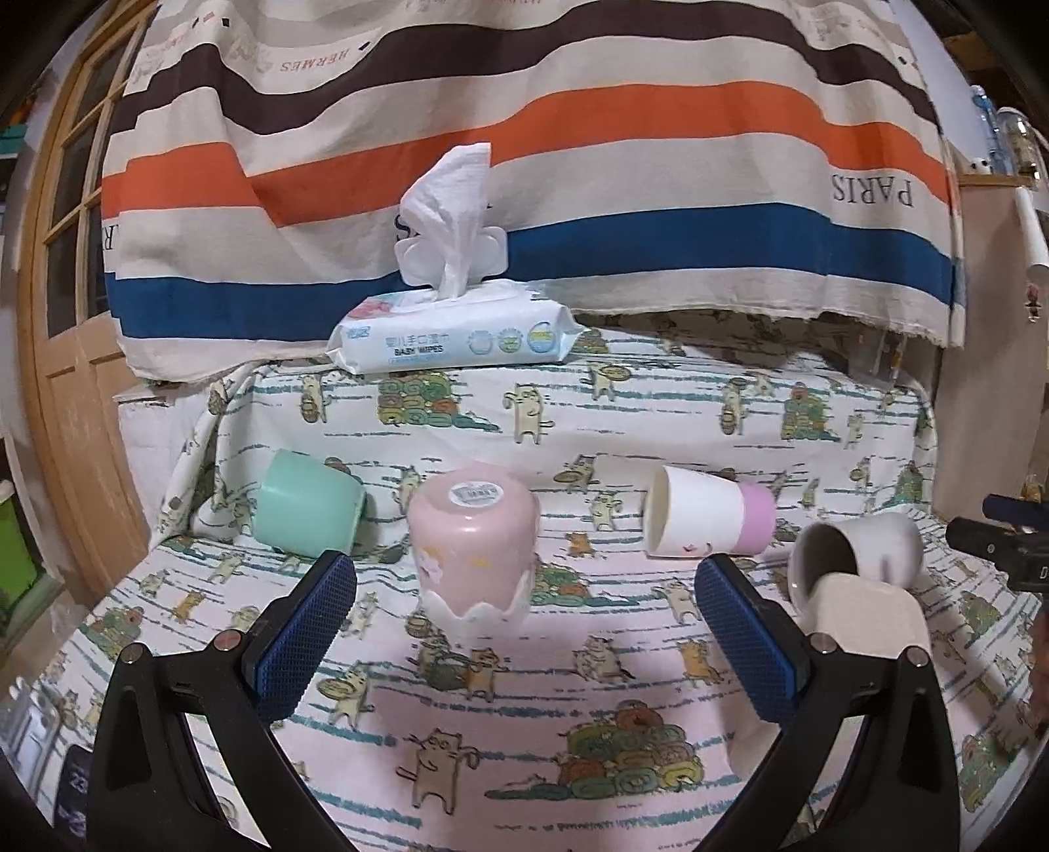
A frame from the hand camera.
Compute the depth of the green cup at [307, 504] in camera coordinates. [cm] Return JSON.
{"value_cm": 30.5}

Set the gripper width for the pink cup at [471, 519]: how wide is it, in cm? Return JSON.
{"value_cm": 7.7}

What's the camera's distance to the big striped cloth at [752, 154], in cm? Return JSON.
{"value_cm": 26.8}

